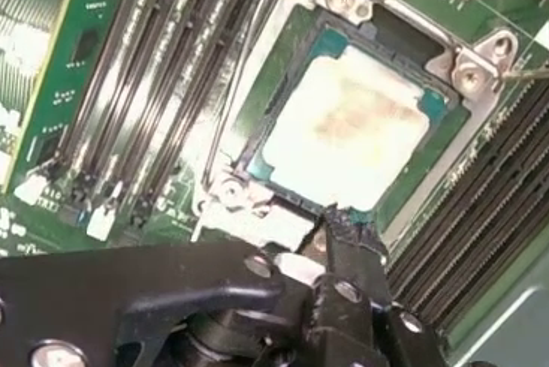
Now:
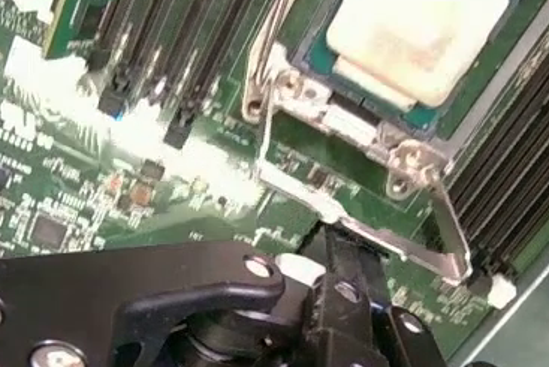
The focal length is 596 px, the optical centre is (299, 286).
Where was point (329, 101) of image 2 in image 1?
[270, 202]
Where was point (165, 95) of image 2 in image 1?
[122, 196]
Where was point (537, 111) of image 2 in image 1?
[465, 209]
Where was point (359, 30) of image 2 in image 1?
[296, 143]
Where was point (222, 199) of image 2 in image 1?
hidden
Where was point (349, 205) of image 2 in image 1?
hidden
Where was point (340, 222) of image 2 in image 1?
hidden
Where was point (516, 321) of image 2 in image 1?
out of view
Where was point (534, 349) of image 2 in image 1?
out of view
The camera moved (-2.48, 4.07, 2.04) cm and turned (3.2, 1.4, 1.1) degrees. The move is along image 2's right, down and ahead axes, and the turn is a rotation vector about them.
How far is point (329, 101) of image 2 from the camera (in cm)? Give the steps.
In image 1: (270, 202)
Lens distortion: small
With the camera's turn undone = (270, 202) rotated by (-3.2, -1.4, -1.1) degrees = (254, 236)
Parallax in y = 236 - 101 = 135 px
Pixels from centre = 236 - 286 = -50 px
Depth = (focal length * move down - pixels from centre * move ahead) / parallax = (596 * 4.07 - (-50) * 2.04) / 135 = (2425.72 - (-102)) / 135 = 2527.72 / 135 = 18.7 cm
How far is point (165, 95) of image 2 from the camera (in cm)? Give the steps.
In image 1: (122, 196)
Lens distortion: small
With the camera's turn undone = (122, 196) rotated by (-3.2, -1.4, -1.1) degrees = (106, 233)
Parallax in y = 233 - 95 = 138 px
Pixels from centre = 233 - 286 = -53 px
Depth = (focal length * move down - pixels from centre * move ahead) / parallax = (596 * 4.07 - (-53) * 2.04) / 138 = (2425.72 - (-108.12)) / 138 = 2533.84 / 138 = 18.4 cm
